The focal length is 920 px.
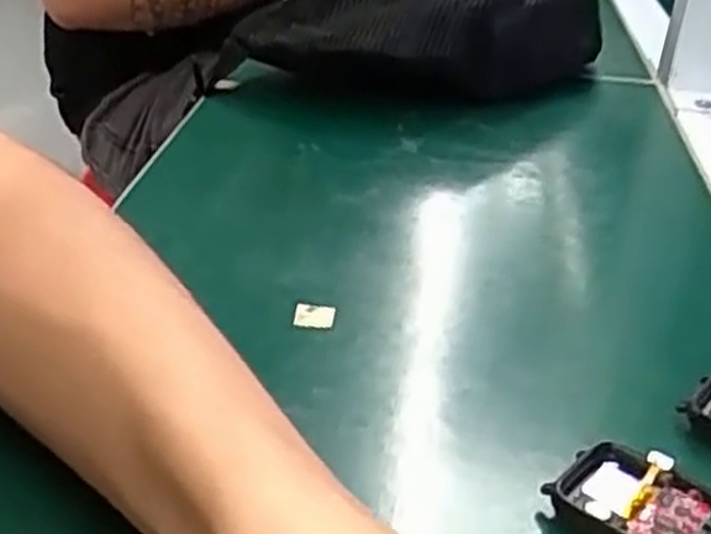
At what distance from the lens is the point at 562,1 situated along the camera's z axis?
65.2 cm

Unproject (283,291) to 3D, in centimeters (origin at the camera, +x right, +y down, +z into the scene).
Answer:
(-3.1, 1.0, 39.2)

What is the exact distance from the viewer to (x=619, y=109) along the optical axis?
0.631 metres

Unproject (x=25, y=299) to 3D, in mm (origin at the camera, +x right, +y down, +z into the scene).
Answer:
(-101, 10, 274)

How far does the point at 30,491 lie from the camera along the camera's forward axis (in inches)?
10.64

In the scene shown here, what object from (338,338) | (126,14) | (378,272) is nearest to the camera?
(338,338)

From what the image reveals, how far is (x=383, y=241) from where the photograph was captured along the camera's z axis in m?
0.430

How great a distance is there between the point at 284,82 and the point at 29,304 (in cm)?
36.4

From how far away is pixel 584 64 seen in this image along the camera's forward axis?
672mm

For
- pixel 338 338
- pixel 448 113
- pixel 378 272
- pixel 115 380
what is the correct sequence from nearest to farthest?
pixel 115 380
pixel 338 338
pixel 378 272
pixel 448 113

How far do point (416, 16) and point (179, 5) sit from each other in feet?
1.395

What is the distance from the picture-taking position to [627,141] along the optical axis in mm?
610

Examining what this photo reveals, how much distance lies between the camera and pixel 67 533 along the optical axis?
255 millimetres

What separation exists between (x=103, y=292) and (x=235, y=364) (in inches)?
1.84

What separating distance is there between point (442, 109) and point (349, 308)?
246 millimetres

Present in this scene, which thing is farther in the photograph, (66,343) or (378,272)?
(378,272)

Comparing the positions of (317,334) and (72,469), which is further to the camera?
(317,334)

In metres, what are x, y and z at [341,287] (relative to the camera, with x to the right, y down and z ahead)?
(-0.006, 0.009, 0.389)

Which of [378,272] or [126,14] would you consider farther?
[126,14]

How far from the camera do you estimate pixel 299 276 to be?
0.394 metres

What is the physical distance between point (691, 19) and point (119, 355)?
1.624 feet

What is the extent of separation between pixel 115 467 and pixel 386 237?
0.220 meters

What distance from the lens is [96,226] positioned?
0.993 ft
